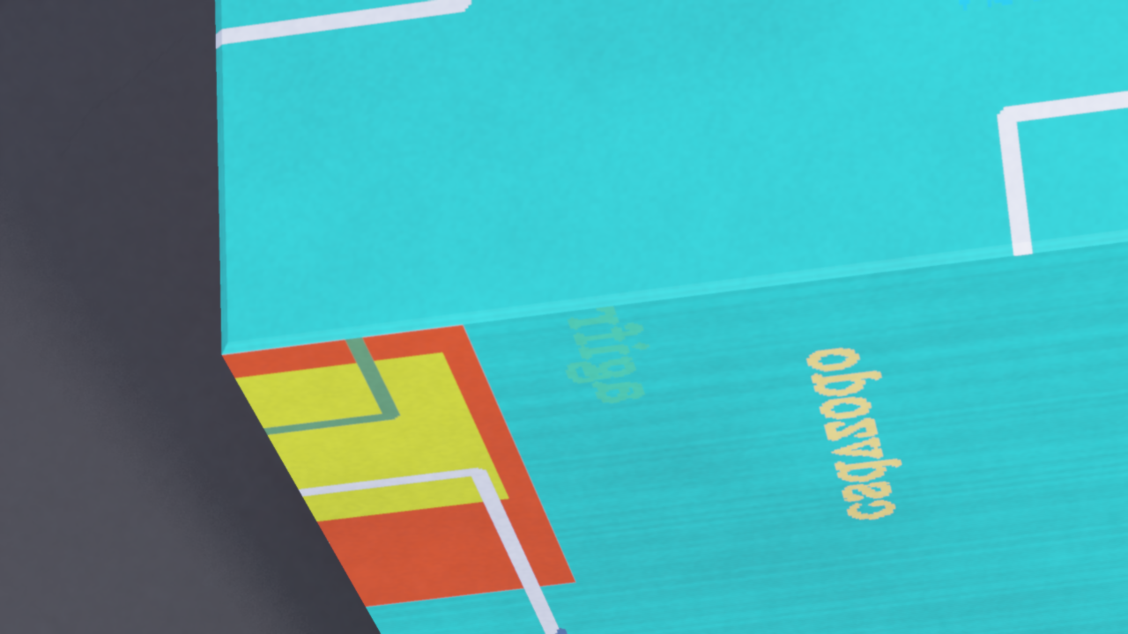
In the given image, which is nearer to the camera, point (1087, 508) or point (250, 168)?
point (250, 168)

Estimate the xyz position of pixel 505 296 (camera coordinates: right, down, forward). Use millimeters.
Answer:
(-5, -2, 369)

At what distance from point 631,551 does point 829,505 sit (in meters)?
0.022

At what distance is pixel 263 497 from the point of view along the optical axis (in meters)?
0.695

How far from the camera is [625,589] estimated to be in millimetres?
428

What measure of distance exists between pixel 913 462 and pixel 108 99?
35.8 centimetres

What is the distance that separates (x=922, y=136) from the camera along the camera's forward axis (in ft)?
1.210

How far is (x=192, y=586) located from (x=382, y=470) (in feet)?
0.977

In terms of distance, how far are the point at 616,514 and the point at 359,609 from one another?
277 mm

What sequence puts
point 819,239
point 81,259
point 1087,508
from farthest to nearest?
point 81,259 > point 1087,508 > point 819,239

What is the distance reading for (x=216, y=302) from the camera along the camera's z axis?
2.341ft

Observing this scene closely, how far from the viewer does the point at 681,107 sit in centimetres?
37.4

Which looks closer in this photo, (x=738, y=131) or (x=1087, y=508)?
(x=738, y=131)

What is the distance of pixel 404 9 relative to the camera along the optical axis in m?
0.384

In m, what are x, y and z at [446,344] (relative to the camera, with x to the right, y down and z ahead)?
(-0.011, 0.003, 0.373)

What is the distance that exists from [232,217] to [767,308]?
0.051 metres

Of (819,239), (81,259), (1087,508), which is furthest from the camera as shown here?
(81,259)

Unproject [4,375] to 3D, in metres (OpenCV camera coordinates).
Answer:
(-0.100, 0.010, 0.714)

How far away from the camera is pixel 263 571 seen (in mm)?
689

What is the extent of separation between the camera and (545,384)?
38.2cm

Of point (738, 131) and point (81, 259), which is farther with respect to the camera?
point (81, 259)

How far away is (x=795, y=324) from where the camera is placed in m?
0.373

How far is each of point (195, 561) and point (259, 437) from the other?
0.99 inches
